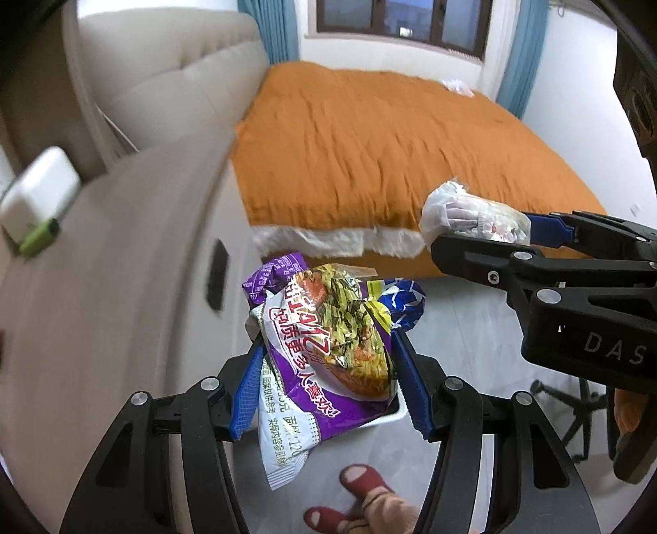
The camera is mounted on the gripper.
Could you figure out which of the bin located at [390, 417] and the bag located at [468, 214] is farther away? The bin.
Give me the range from the camera to the purple noodle wrapper located at [325, 341]. 0.10 metres.
The point at [470, 224] — depth? 0.10 metres.
